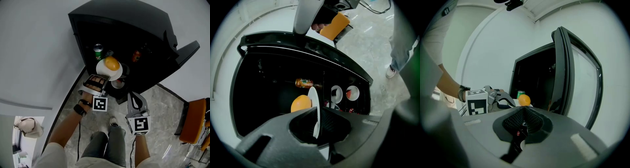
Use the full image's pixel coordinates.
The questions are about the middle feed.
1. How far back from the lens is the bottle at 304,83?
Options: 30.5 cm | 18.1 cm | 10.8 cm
30.5 cm
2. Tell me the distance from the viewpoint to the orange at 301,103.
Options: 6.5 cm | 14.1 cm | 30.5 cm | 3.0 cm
14.1 cm
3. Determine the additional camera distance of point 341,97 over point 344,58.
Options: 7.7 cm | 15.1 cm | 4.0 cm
15.1 cm
